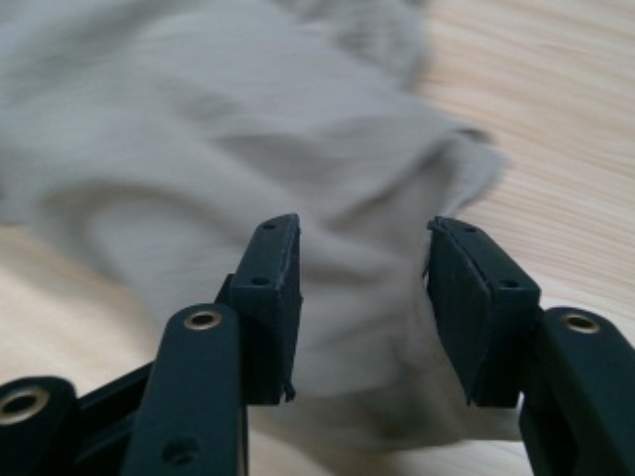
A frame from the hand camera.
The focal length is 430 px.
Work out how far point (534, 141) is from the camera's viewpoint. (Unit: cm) 21.0 cm
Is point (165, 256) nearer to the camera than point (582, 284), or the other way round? point (165, 256)
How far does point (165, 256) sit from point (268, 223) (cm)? 6.2 cm
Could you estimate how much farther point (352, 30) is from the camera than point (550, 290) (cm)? 6.3 cm
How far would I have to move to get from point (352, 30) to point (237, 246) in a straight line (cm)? 14.6 cm
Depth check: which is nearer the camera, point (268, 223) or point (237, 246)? point (268, 223)
